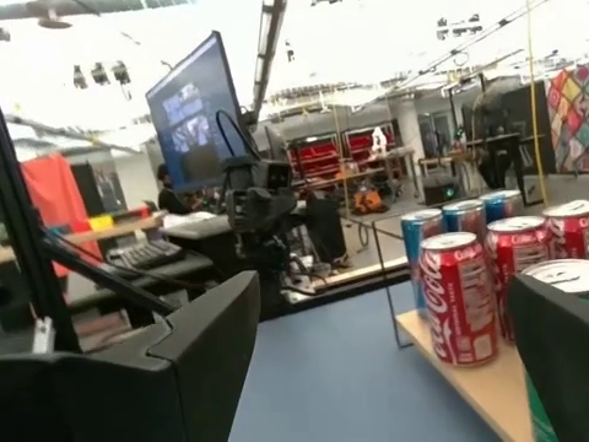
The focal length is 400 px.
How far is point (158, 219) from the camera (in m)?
2.076
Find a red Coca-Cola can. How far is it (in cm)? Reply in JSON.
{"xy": [453, 264], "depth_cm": 37.0}
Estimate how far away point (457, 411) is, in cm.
39.2
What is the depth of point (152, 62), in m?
4.082
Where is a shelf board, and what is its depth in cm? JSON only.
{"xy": [488, 384], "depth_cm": 35.2}
